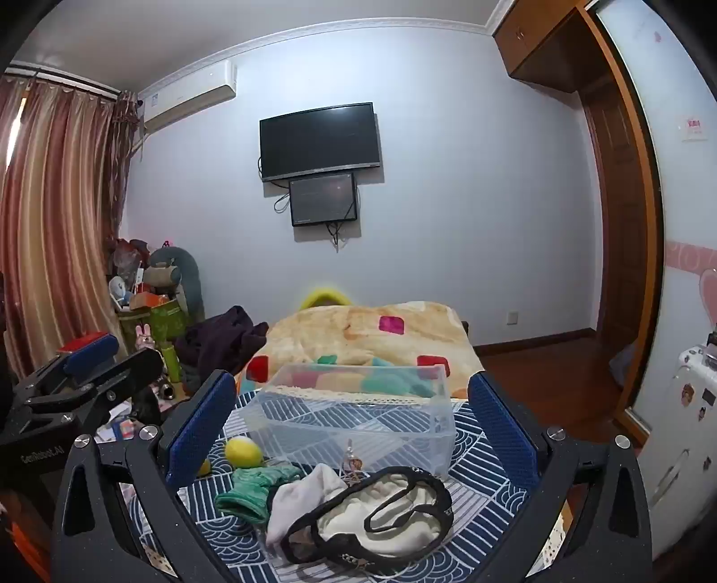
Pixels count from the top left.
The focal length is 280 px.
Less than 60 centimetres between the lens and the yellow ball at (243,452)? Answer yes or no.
yes

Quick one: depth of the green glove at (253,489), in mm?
That's 209 millimetres.

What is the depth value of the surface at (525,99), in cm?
Looks like 130.0 centimetres.

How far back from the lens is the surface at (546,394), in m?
The surface at (546,394) sits about 1.187 metres away.

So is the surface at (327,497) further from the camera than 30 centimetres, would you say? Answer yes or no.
no

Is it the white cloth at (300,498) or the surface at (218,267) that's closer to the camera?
It looks like the white cloth at (300,498) is nearer.

